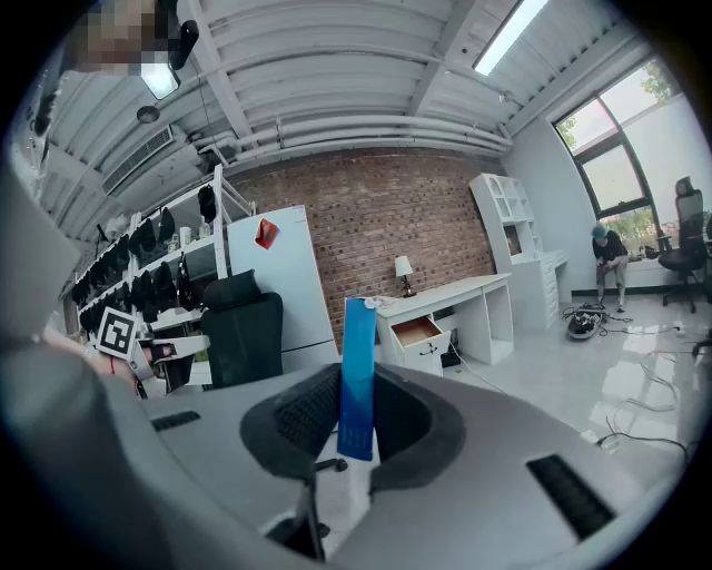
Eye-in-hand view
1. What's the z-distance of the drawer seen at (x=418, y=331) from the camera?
Estimated at 114.8 centimeters.
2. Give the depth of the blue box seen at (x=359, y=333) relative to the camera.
The blue box seen at (x=359, y=333) sits about 10.4 centimeters away.
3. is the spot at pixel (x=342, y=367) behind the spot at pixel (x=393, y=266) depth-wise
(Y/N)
N
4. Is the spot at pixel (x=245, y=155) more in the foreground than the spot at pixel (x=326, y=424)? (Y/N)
N
